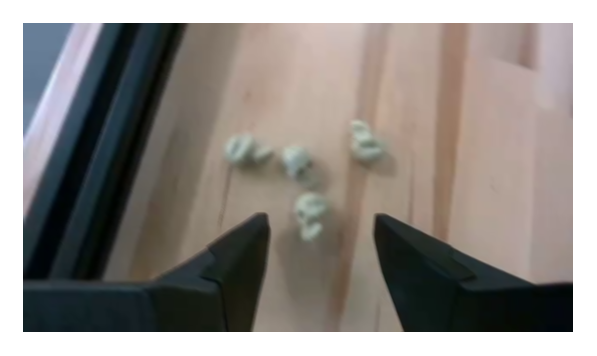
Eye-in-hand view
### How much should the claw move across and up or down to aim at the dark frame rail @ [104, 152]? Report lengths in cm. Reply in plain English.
Lining the jaws up with the dark frame rail @ [104, 152] requires a translation of 8.2 centimeters left and 3.0 centimeters up.

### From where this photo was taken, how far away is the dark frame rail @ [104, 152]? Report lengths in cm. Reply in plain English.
Measured from the camera, the dark frame rail @ [104, 152] is 10.2 centimeters away.

